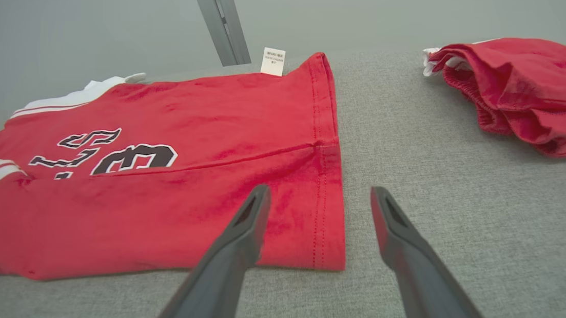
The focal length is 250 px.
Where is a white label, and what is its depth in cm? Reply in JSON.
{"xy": [273, 55], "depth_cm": 30.3}
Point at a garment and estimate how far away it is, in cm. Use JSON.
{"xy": [143, 163], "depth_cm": 21.6}
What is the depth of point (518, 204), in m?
0.165
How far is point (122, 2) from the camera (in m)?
0.538
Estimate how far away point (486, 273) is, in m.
0.141
